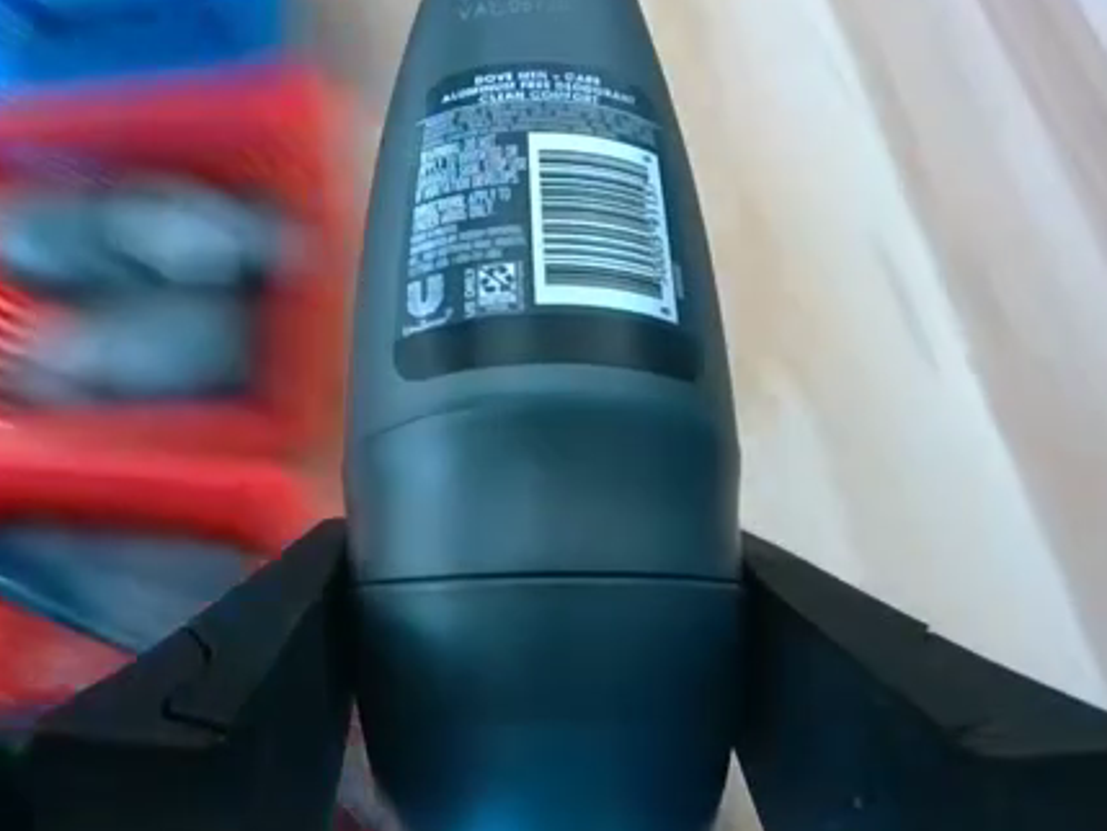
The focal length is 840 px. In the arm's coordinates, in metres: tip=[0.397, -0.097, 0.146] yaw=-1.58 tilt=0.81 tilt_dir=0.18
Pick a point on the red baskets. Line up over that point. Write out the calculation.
Red baskets: pixel (63, 406)
Where the gripper would land: (530, 558)
Gap right in the picture: about -0.160 m
Gap up in the picture: about 0.087 m
Picture right, in the arm's axes = (cos(yaw), sin(yaw)) = (cos(-1.58), sin(-1.58)) = (-0.009, -1.000)
Picture up, in the arm's axes = (-sin(yaw), cos(yaw)) = (1.000, -0.009)
Move = gap right * picture right + gap up * picture up = -0.160 * (-0.009, -1.000) + 0.087 * (1.000, -0.009) = (0.088, 0.159) m
New position = tip + move = (0.397, -0.097) + (0.088, 0.159) = (0.485, 0.062) m
Length of the move = sqrt(0.088^2 + 0.159^2) = 0.182 m
Already lined up (within 0.02 m)? 0.182 >= 0.02, so no
